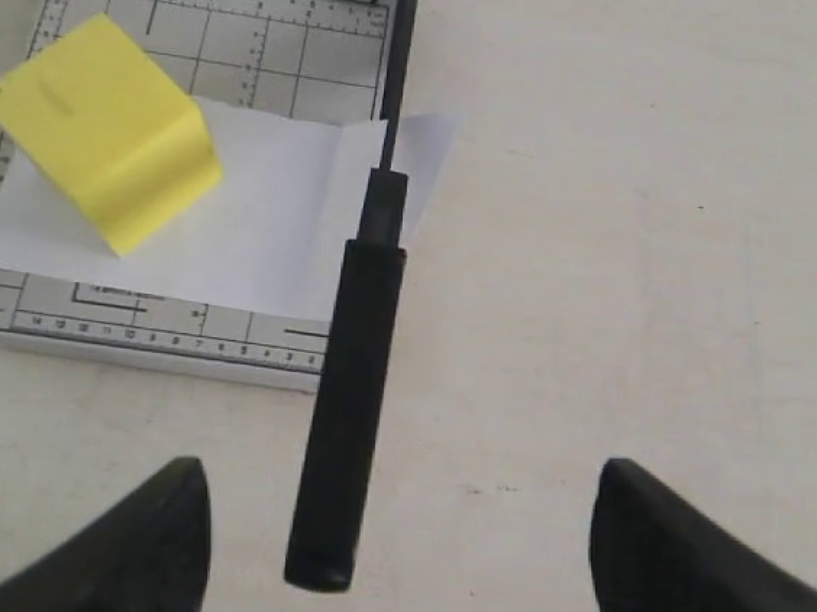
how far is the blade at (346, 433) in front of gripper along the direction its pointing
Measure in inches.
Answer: 2.7
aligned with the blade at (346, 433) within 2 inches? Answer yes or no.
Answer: Yes
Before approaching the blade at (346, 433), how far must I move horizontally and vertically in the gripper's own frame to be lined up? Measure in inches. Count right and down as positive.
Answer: [-0.6, 0.9]
